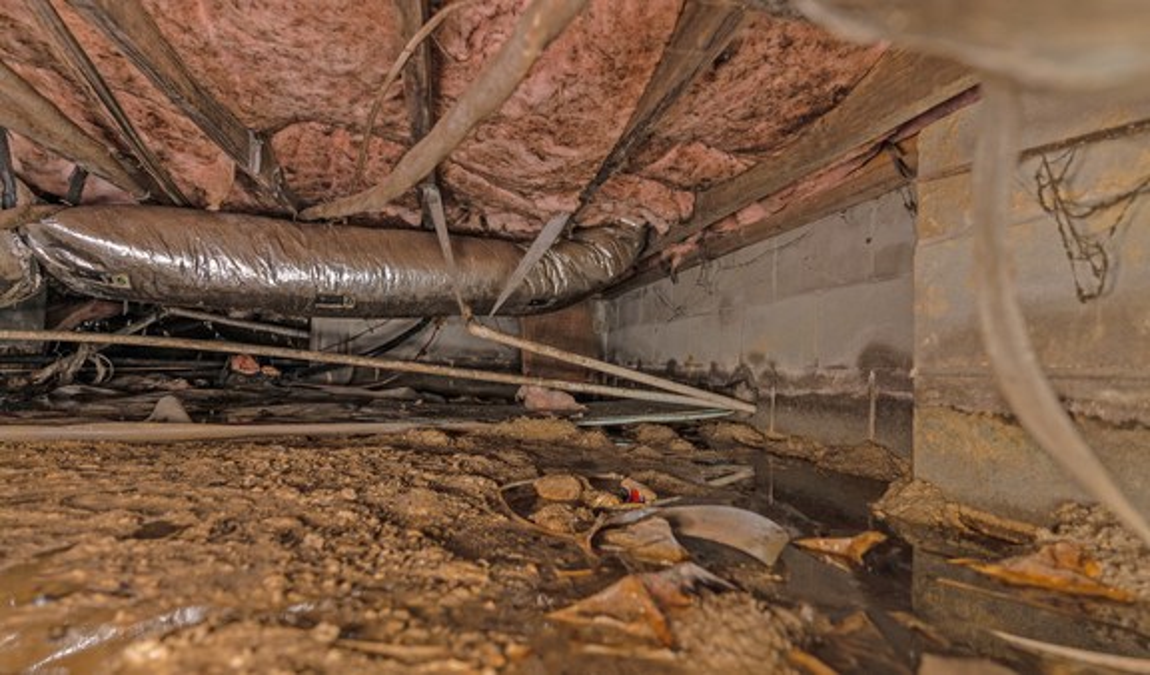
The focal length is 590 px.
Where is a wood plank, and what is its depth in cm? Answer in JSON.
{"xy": [837, 134], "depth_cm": 144.6}
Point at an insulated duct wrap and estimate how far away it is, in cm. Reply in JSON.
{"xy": [310, 266], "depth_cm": 189.4}
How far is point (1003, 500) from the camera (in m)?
1.221
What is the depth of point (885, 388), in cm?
170.1
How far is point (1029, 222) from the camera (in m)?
1.191
